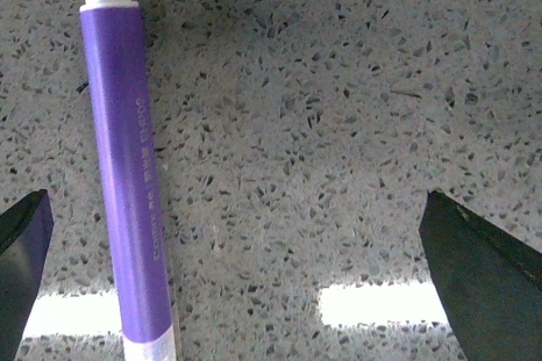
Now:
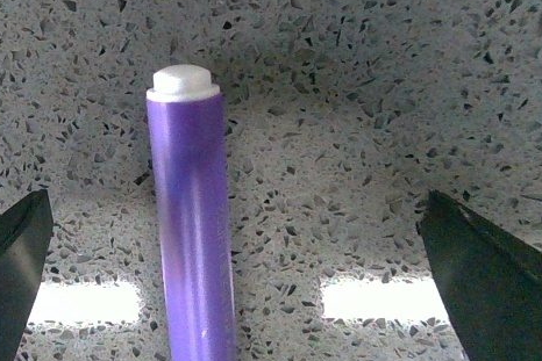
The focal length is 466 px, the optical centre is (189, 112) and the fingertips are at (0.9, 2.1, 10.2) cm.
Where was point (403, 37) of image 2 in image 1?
out of view
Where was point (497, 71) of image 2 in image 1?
out of view
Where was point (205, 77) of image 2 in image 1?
out of view
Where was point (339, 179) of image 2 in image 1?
[242, 82]
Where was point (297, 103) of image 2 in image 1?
[204, 19]
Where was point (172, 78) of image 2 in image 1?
out of view
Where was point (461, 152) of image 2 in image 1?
[339, 56]
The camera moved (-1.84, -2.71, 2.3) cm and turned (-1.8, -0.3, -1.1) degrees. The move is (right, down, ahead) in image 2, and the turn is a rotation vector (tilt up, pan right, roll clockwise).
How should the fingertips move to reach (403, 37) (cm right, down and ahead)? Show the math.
In image 1: out of view, so can't triangulate
Depth by eye ≈ 9.8 cm
Right of the camera = (x - centre x) * depth / focal length = (403 - 189) * 9.8 / 466 = 4.5 cm
Down from the camera = (y - centre y) * depth / focal length = (37 - 112) * 9.8 / 466 = -1.6 cm
Offset = (right, down, depth) - fingertips = (4.5, -1.6, 9.8) - (0.9, 2.1, 10.2) = (3.6, -3.7, -0.4) cm
Between the fingers? no
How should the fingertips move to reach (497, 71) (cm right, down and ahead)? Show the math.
In image 1: out of view, so can't triangulate
Depth by eye ≈ 9.8 cm
Right of the camera = (x - centre x) * depth / focal length = (497 - 189) * 9.8 / 466 = 6.5 cm
Down from the camera = (y - centre y) * depth / focal length = (71 - 112) * 9.8 / 466 = -0.9 cm
Offset = (right, down, depth) - fingertips = (6.5, -0.9, 9.8) - (0.9, 2.1, 10.2) = (5.6, -3.0, -0.4) cm
Between the fingers? no
